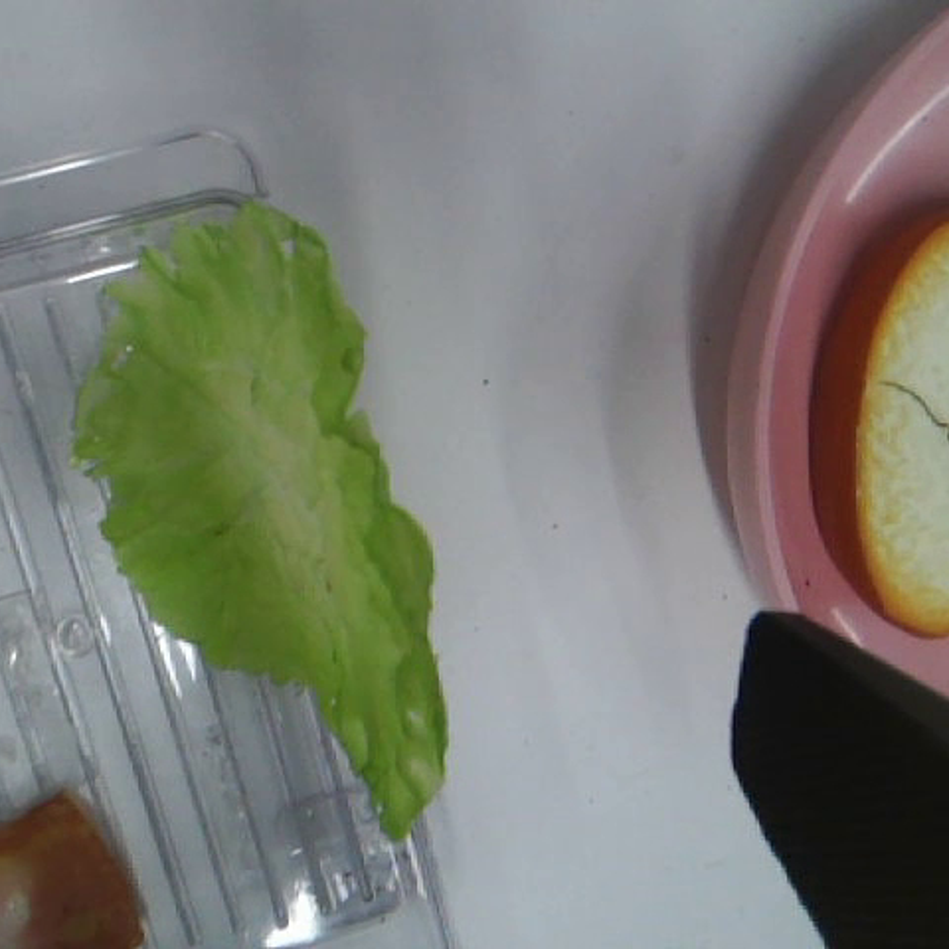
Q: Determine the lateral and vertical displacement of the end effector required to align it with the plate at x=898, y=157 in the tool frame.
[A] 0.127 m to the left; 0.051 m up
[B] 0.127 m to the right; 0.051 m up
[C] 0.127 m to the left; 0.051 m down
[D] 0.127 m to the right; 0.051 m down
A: [B]
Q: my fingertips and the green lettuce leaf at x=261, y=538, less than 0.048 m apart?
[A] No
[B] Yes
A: [A]
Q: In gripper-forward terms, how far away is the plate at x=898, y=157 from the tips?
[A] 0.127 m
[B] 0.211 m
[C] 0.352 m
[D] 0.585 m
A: [A]
